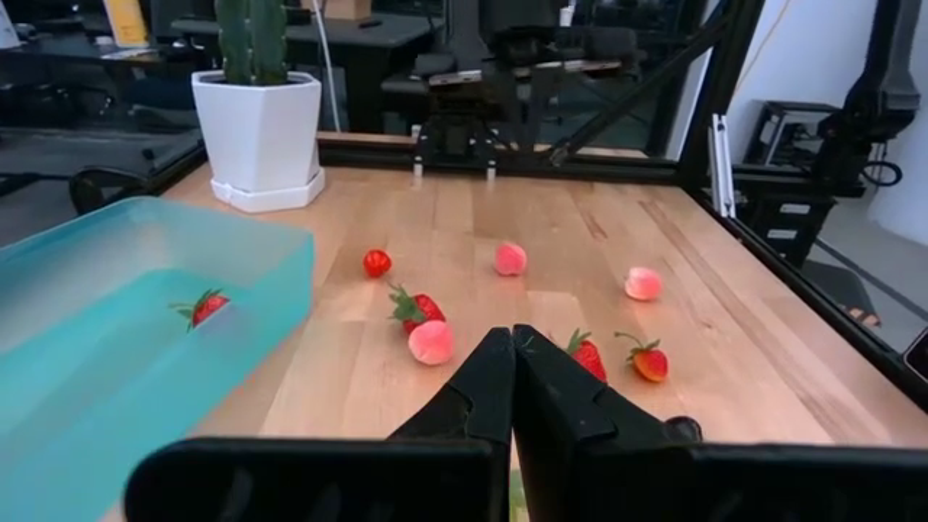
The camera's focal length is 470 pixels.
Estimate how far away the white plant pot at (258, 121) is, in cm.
50.4
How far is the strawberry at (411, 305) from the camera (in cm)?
37.4
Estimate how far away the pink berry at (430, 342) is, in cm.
34.2
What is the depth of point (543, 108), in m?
0.42
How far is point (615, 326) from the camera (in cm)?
41.0
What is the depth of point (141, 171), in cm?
57.1
